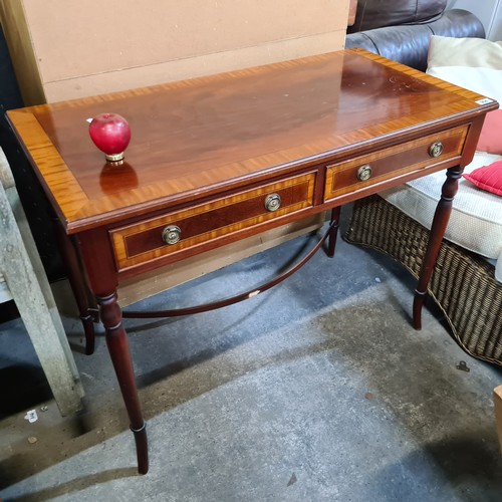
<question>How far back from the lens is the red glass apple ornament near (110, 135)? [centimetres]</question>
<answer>approximately 169.6 cm</answer>
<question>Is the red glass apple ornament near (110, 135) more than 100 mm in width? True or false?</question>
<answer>false</answer>
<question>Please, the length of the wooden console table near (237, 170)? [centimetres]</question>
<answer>approximately 108.6 cm</answer>
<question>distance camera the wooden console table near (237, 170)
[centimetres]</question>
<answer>approximately 175.4 cm</answer>
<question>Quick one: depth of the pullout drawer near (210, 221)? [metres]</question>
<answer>approximately 1.782 m</answer>
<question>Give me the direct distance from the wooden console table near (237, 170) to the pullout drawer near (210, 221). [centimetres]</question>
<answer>approximately 13.3 cm</answer>
